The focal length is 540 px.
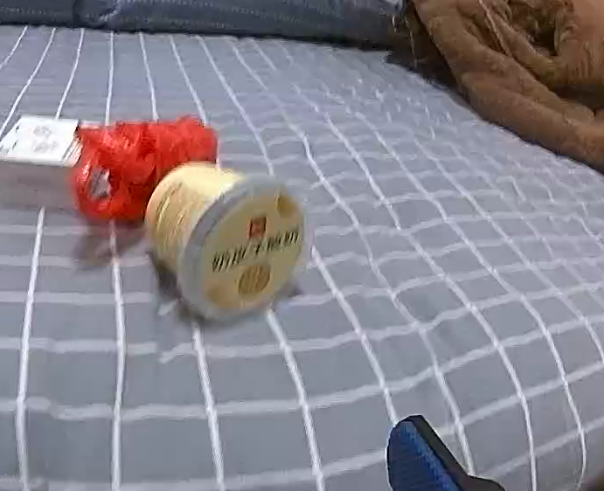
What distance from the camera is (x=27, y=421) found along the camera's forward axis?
0.21m

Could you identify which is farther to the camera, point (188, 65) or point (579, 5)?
point (579, 5)

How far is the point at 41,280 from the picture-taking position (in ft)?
0.92

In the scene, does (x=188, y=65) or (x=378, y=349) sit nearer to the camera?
(x=378, y=349)

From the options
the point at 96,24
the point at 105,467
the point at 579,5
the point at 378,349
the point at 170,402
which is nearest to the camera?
the point at 105,467

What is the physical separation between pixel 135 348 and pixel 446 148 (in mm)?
472

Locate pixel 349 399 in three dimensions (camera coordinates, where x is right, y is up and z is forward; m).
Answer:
(0.027, -0.081, 0.280)

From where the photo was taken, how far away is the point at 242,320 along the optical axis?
1.010ft

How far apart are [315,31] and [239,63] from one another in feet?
0.90

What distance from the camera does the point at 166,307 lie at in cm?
29.4

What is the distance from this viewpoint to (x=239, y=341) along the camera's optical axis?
0.29 metres

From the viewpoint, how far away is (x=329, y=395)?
10.96 inches

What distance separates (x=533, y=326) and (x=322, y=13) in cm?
78.4

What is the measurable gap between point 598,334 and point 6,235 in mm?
434

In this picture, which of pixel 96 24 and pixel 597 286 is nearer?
pixel 597 286

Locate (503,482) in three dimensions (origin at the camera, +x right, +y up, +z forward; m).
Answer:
(0.126, -0.134, 0.282)

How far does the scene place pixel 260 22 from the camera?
922 millimetres

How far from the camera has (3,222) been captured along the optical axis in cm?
32.0

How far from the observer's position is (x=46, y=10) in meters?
0.77

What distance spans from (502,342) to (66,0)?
822 mm

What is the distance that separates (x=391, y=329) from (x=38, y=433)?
0.704ft

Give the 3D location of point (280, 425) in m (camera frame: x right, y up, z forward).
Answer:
(-0.009, -0.088, 0.258)

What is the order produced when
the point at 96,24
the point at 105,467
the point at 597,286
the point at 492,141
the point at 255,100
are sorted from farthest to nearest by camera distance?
the point at 96,24, the point at 492,141, the point at 255,100, the point at 597,286, the point at 105,467
